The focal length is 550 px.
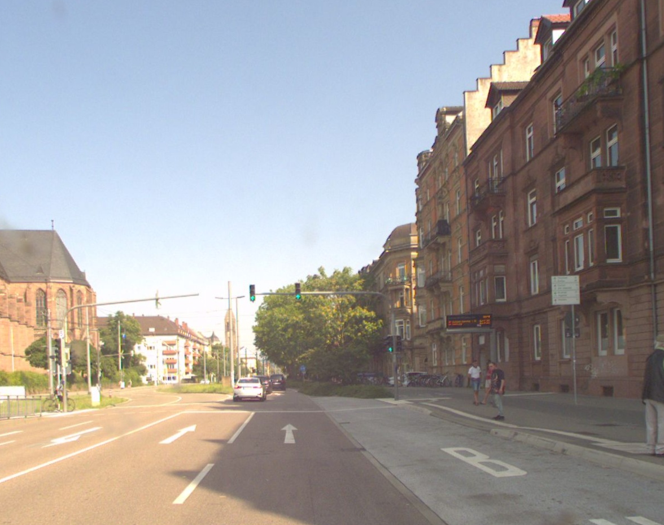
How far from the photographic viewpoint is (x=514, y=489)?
22.2ft

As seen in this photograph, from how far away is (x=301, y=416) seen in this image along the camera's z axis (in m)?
19.3

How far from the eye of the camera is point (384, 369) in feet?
240

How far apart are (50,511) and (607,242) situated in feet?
71.7

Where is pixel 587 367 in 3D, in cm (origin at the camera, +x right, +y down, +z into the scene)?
(1087, 460, 2479)

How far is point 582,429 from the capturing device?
38.8ft

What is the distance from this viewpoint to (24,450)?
429 inches

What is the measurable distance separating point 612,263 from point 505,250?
37.7 feet

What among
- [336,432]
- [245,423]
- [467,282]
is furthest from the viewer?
[467,282]

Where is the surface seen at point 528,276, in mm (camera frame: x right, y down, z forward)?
(10367, 964, 31632)

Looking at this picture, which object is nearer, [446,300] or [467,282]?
[467,282]

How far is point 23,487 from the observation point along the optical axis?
6793 millimetres

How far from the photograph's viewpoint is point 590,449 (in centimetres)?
870

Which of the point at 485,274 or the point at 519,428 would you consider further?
the point at 485,274

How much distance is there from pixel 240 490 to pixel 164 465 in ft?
8.51

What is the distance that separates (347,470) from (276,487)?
1785mm

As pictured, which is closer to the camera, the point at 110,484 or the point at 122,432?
the point at 110,484

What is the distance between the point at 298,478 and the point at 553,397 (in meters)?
18.4

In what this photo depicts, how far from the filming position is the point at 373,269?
79433 millimetres

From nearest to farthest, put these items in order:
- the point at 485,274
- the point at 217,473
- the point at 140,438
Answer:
the point at 217,473 → the point at 140,438 → the point at 485,274

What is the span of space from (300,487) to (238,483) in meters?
0.96

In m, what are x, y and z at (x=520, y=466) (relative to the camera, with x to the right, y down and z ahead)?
(2.80, 3.02, 8.19)

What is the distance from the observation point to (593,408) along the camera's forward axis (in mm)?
17648
